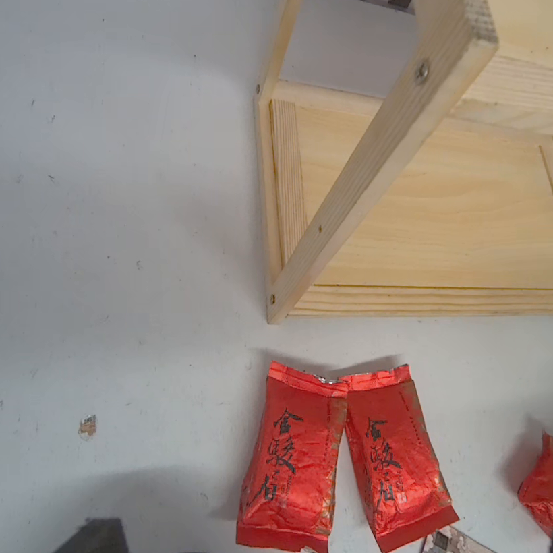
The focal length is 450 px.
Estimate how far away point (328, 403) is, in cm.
29.4
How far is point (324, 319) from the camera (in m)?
0.33
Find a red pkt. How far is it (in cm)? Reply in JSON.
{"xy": [285, 505], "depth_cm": 25.9}
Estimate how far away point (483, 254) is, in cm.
38.0
